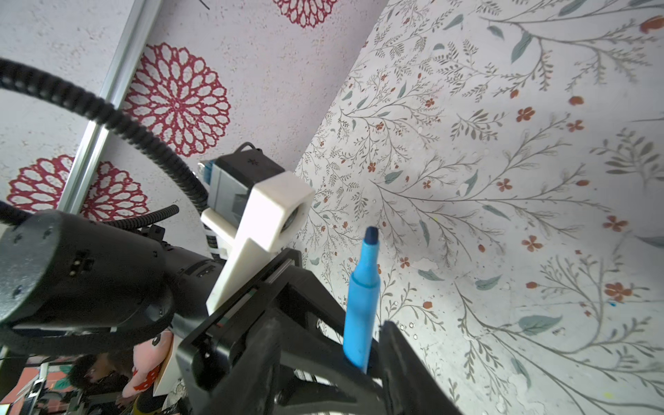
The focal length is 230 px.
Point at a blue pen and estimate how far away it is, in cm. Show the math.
Pixel: (365, 280)
Edges: (347, 297), (377, 300)
Size in the image = √((377 − 347)² + (300 − 297)²) = 30 px
True size ≈ 1.4 cm
Distance = focal length × true size / size in the image = 230 × 1.4 / 30 = 10.7 cm
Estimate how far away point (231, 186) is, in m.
0.114
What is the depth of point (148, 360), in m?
0.622
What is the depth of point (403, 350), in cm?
7.5
